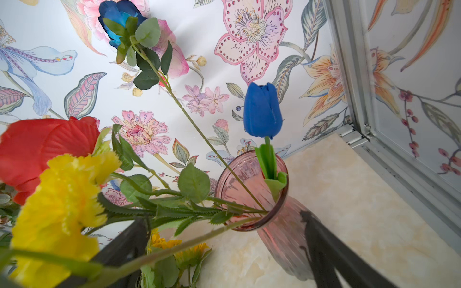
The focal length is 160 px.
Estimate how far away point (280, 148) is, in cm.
46.4
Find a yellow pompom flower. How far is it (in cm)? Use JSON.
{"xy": [63, 208], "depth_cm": 8.2}
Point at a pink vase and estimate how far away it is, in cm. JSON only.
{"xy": [281, 227], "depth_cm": 20.1}
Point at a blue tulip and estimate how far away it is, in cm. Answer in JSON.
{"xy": [263, 120], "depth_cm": 13.0}
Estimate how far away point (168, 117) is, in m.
0.39
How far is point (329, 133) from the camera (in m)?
0.44
